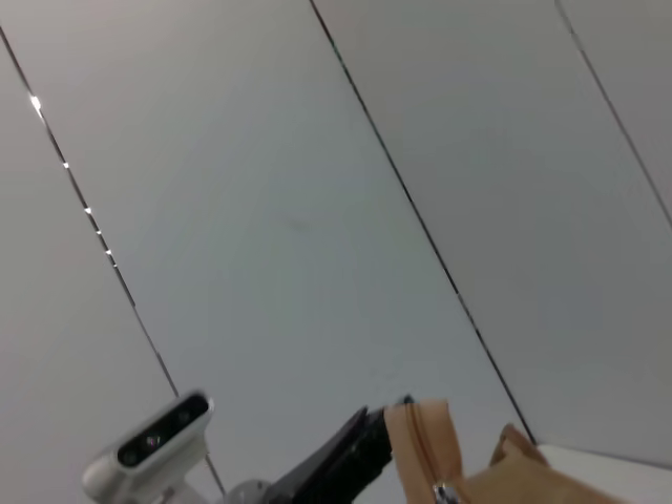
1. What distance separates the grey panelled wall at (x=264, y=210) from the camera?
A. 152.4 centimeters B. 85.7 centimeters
B.
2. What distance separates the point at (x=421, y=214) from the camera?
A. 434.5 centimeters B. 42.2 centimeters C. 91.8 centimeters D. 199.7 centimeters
C.
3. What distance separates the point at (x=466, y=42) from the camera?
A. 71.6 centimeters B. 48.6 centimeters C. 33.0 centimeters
A.
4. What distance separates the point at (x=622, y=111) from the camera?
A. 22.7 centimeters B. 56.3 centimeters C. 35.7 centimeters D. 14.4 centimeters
B.
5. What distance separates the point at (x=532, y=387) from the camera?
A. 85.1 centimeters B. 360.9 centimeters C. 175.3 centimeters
A.
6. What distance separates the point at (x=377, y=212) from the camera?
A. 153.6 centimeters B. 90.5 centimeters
B.
